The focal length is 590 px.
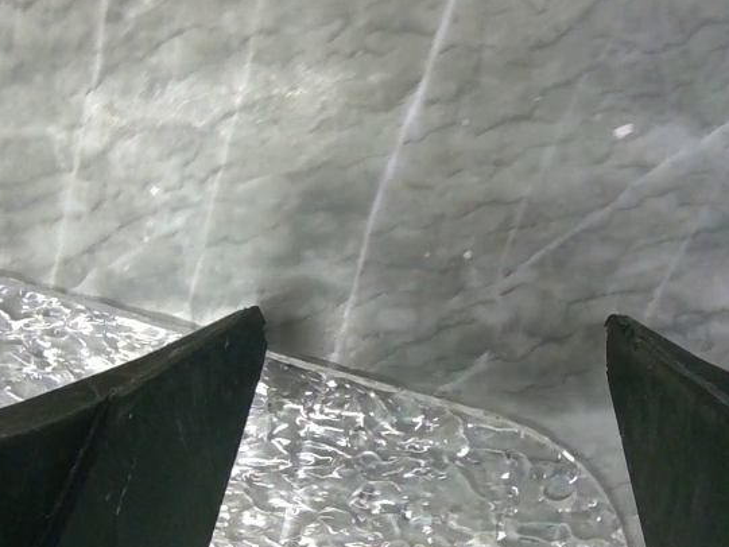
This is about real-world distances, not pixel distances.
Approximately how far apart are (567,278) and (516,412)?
0.040 metres

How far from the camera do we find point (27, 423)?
3.37 inches

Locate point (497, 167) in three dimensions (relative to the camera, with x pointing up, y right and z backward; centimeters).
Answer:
(2.6, 3.3, -13.9)

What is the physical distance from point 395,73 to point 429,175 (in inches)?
1.00

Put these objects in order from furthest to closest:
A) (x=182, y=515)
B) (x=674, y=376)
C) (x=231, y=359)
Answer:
1. (x=231, y=359)
2. (x=182, y=515)
3. (x=674, y=376)

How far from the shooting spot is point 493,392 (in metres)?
0.156

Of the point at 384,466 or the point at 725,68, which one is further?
the point at 384,466

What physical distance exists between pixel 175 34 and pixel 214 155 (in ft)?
0.095

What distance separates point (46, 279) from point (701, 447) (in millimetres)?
158

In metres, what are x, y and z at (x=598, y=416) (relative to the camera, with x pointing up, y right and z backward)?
(-0.039, 0.064, -0.153)

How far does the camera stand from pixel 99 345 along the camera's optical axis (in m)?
0.169

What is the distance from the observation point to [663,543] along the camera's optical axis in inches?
4.02

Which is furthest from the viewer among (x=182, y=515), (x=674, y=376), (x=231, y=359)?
(x=231, y=359)

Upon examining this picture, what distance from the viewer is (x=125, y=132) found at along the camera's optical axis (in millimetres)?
151

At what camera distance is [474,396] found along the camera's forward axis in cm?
15.7

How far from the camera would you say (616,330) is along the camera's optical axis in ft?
0.432

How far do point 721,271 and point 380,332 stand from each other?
0.089 metres

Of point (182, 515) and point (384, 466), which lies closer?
point (182, 515)

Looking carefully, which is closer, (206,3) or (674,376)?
(674,376)

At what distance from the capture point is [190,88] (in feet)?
0.475

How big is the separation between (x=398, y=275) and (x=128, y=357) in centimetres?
7.7

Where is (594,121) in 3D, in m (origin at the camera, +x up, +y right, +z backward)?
(0.036, 0.055, -0.132)

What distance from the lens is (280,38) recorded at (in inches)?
5.44
